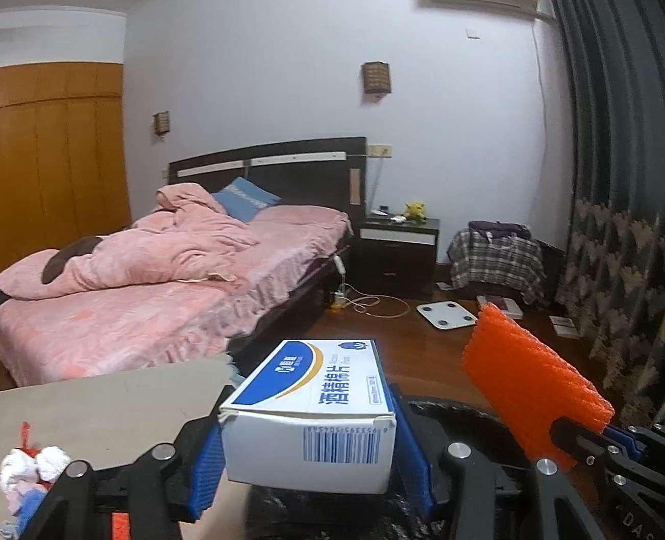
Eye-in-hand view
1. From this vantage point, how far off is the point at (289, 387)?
0.11 m
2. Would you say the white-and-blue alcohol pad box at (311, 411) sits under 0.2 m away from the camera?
Yes
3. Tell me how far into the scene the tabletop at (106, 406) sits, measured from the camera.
0.37 m
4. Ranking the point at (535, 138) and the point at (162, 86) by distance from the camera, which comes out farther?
The point at (162, 86)
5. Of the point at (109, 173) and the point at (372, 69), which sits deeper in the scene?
The point at (109, 173)
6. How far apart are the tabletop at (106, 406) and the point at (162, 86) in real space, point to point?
3.34 m
